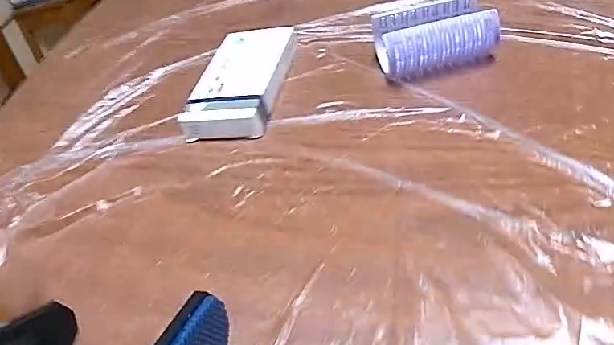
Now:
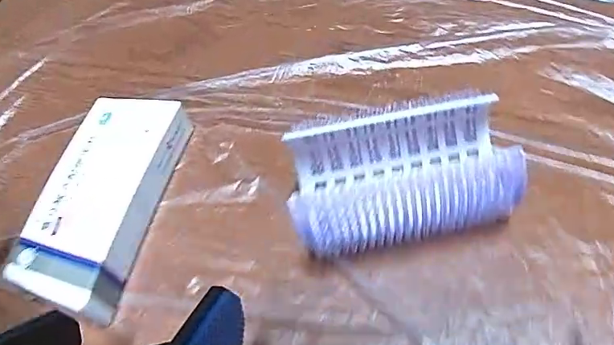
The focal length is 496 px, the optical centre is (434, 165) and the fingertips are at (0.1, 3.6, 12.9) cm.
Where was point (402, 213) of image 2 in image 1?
[439, 43]
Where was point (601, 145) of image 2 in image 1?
[546, 28]
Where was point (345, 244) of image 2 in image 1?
[409, 69]
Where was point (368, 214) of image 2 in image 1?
[422, 44]
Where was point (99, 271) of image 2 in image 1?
[259, 100]
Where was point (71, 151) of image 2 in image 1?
[217, 58]
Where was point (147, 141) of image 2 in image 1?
[275, 44]
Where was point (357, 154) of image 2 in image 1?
[412, 21]
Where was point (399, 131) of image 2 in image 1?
[433, 10]
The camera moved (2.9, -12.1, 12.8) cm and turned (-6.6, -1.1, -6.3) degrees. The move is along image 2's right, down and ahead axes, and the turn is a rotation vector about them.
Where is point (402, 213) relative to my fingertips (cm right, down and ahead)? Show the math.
Match in image 1: (439, 43)
Lens distortion: small
Corrected for the turn = (439, 43) rotated by (6.6, 1.1, 6.3) degrees = (466, -18)
Parallax in y = -18 - 213 = -231 px
Pixels from centre = -18 - 165 = -183 px
Depth = (focal length * move down - pixels from centre * move ahead) / parallax = (496 * (-12.1) - (-183) * 12.8) / (-231) = (-6001.6 - (-2342.4)) / (-231) = -3659.2 / (-231) = 15.8 cm
Right of the camera = (x - centre x) * depth / focal length = (402 - 434) * 15.8 / 496 = -1.0 cm
Down from the camera = (y - centre y) * depth / focal length = (213 - 165) * 15.8 / 496 = 1.5 cm
Offset = (right, down, depth) - fingertips = (-1.0, 1.5, 15.8) - (0.1, 3.6, 12.9) = (-1.1, -2.1, 2.9) cm
Between the fingers? no
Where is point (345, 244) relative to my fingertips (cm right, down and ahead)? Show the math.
Match in image 1: (409, 69)
Lens distortion: small
Corrected for the turn = (409, 69) rotated by (6.6, 1.1, 6.3) degrees = (432, 7)
Parallax in y = 7 - 244 = -237 px
Pixels from centre = 7 - 165 = -158 px
Depth = (focal length * move down - pixels from centre * move ahead) / parallax = (496 * (-12.1) - (-158) * 12.8) / (-237) = (-6001.6 - (-2022.4)) / (-237) = -3979.2 / (-237) = 16.8 cm
Right of the camera = (x - centre x) * depth / focal length = (345 - 434) * 16.8 / 496 = -3.0 cm
Down from the camera = (y - centre y) * depth / focal length = (244 - 165) * 16.8 / 496 = 2.7 cm
Offset = (right, down, depth) - fingertips = (-3.0, 2.7, 16.8) - (0.1, 3.6, 12.9) = (-3.1, -0.9, 3.9) cm
Between the fingers? no
